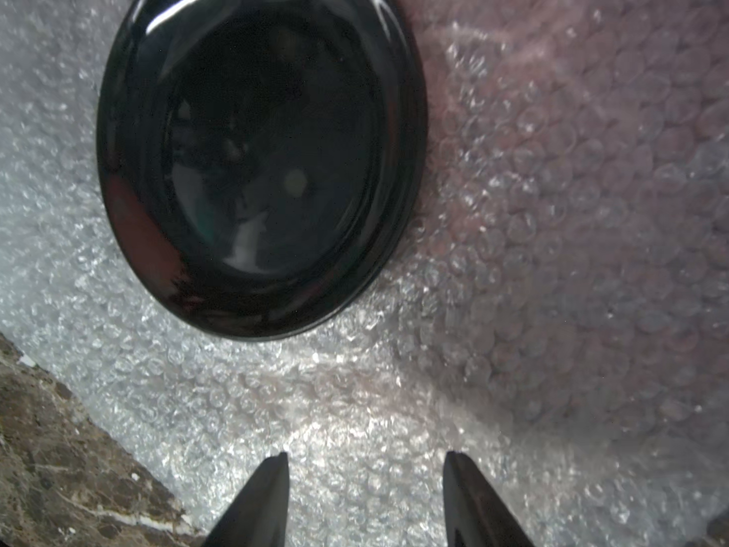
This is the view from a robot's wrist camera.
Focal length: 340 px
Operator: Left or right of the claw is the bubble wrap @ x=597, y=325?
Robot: Right
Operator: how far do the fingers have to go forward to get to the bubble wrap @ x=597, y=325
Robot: ~3.9 centimetres
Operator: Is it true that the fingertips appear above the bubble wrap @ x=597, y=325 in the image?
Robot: No
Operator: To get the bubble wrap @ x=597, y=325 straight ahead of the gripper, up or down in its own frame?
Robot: Up
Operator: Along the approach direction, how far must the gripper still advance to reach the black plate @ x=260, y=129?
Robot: ~8.2 centimetres
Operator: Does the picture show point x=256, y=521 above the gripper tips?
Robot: No
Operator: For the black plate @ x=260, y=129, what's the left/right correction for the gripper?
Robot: 4.1 centimetres to the left
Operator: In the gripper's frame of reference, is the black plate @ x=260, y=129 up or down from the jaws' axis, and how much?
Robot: 7.9 centimetres up
